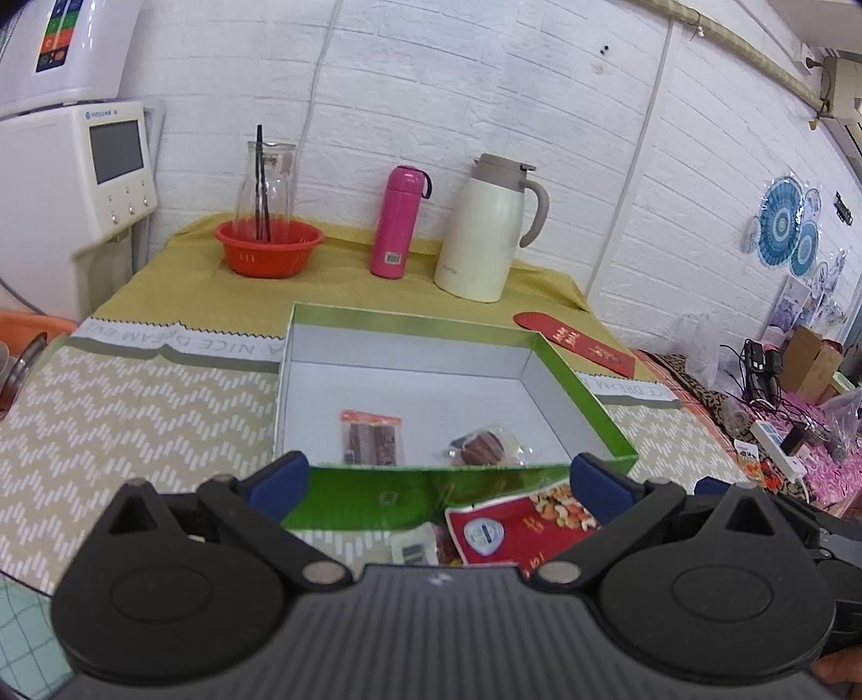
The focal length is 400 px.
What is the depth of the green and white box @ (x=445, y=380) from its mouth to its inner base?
0.065m.

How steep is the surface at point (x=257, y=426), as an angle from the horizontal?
0°.

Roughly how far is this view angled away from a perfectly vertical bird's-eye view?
62°.

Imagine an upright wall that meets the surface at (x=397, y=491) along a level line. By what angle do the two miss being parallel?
2°.

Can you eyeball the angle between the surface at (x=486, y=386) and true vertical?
86°.

